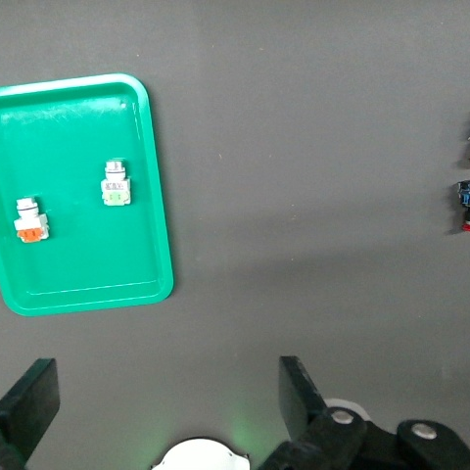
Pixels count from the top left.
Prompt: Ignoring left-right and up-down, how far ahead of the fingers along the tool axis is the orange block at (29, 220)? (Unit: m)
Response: Still 0.384 m.

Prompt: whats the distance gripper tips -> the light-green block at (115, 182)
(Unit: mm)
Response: It's 403 mm.

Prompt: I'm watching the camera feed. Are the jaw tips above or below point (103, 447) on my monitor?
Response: The jaw tips appear above point (103, 447) in the shot.

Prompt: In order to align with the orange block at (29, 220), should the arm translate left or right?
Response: That's left.

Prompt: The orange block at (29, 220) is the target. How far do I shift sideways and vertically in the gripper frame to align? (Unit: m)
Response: It's 0.226 m to the left and 0.055 m up.

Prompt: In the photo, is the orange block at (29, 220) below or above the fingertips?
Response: The orange block at (29, 220) appears above the fingertips in the photo.

